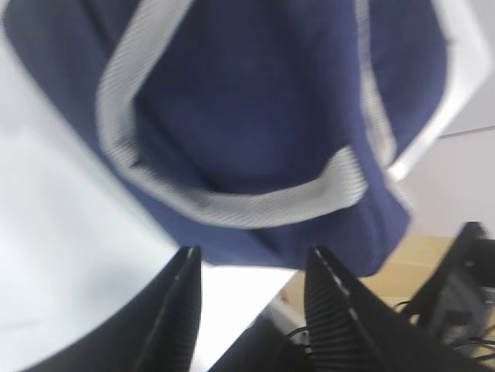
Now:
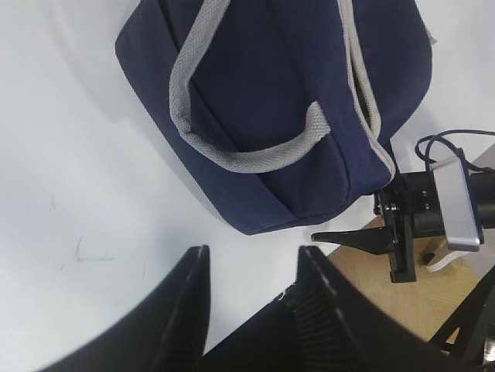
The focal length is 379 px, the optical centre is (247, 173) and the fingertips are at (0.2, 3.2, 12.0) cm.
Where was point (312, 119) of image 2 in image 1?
[341, 174]
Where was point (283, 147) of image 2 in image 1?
[284, 197]
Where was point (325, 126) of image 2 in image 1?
[359, 184]
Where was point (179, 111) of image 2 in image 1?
[119, 136]
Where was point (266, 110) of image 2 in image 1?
[256, 142]
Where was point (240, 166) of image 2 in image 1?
[220, 216]
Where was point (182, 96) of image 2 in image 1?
[122, 116]
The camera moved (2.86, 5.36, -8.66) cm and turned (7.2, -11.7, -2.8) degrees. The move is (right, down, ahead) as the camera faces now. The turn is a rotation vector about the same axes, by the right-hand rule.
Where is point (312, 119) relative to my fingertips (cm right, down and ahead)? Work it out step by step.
Match in image 1: (341, 174)
Lens distortion: small
Corrected for the turn = (341, 174) rotated by (-7.2, 11.7, 2.8) degrees = (429, 231)
Shift in x = 429 - 312 = 117 px
Pixels from centre = 429 - 247 = 182 px
Depth = (focal length × move right - pixels from centre × move ahead) / shift = (379 × 2.86 - 182 × (-8.66)) / 117 = (1083.94 - (-1576.12)) / 117 = 2660.06 / 117 = 22.7 cm
Right of the camera = (x - centre x) × depth / focal length = (312 - 247) × 22.7 / 379 = 3.9 cm
Down from the camera = (y - centre y) × depth / focal length = (119 - 173) × 22.7 / 379 = -3.2 cm
Offset = (right, down, depth) - fingertips = (3.9, -3.2, 22.7) - (0.2, 3.2, 12.0) = (3.7, -6.4, 10.7) cm
Is that point where the fingertips would close? no
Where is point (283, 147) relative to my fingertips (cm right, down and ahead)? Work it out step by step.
Match in image 1: (284, 197)
Lens distortion: small
Corrected for the turn = (284, 197) rotated by (-7.2, 11.7, 2.8) degrees = (364, 252)
Shift in y = 252 - 147 = 105 px
Pixels from centre = 252 - 173 = 79 px
Depth = (focal length × move down - pixels from centre × move ahead) / shift = (379 × 5.36 - 79 × (-8.66)) / 105 = (2031.44 - (-684.14)) / 105 = 2715.58 / 105 = 25.9 cm
Right of the camera = (x - centre x) × depth / focal length = (283 - 247) × 25.9 / 379 = 2.5 cm
Down from the camera = (y - centre y) × depth / focal length = (147 - 173) × 25.9 / 379 = -1.8 cm
Offset = (right, down, depth) - fingertips = (2.5, -1.8, 25.9) - (0.2, 3.2, 12.0) = (2.3, -5.0, 13.9) cm
Is that point where the fingertips would close? no
